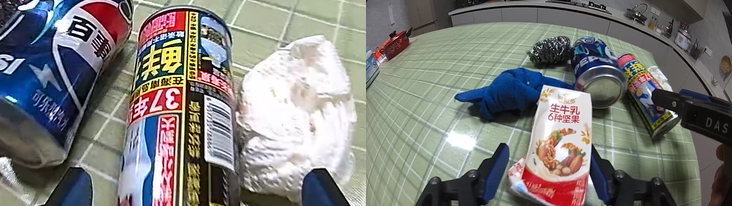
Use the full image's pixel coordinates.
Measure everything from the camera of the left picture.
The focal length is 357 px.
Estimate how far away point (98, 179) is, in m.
0.174
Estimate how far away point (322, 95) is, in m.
0.164
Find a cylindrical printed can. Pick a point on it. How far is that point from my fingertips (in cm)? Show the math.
Where the fingertips would meet: pixel (198, 177), depth: about 12.9 cm
Cylindrical printed can: pixel (182, 144), depth: about 13.2 cm
Forward = object depth - fingertip depth = 13.2 - 12.9 = 0.3 cm
Right of the fingertips: about -0.6 cm
Down from the fingertips: about -1.2 cm
Straight-line distance = sqrt(forward^2 + right^2 + down^2) = sqrt(0.3^2 + (-0.6)^2 + (-1.2)^2) = 1.4 cm
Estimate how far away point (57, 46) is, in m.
0.158
